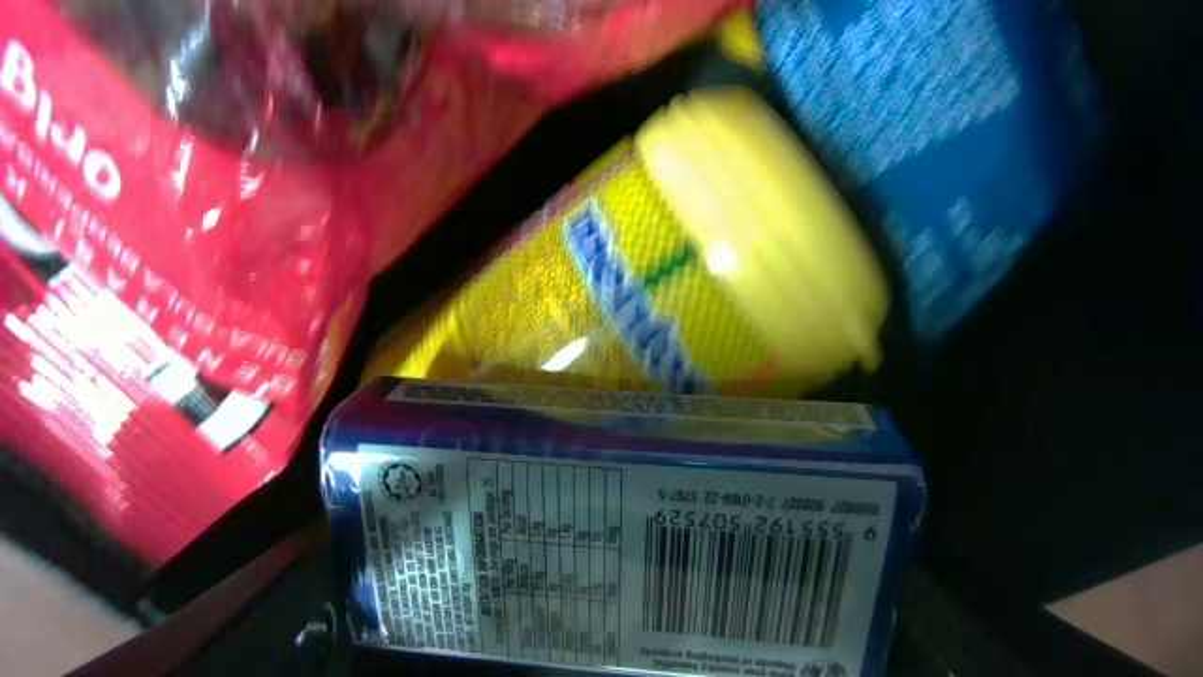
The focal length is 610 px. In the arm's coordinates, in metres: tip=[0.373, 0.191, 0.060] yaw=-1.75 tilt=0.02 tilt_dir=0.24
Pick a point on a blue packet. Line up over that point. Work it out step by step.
Blue packet: pixel (587, 529)
Spot straight below the gripper: (594, 559)
Error right in the picture ≈ -0.001 m
Error up in the picture ≈ 0.017 m
Picture right, in the arm's axes = (cos(yaw), sin(yaw)) = (cos(-1.75), sin(-1.75)) = (-0.178, -0.984)
Picture up, in the arm's axes = (-sin(yaw), cos(yaw)) = (0.984, -0.178)
Move = error right · picture right + error up · picture up = -0.001 · (-0.178, -0.984) + 0.017 · (0.984, -0.178) = (0.017, -0.002) m
New position = tip + move = (0.373, 0.191) + (0.017, -0.002) = (0.390, 0.189) m
Length of the move = √(0.017² + (-0.002)²) = 0.017 m
Lined up before the move (within 0.02 m)? 0.017 < 0.02, so yes
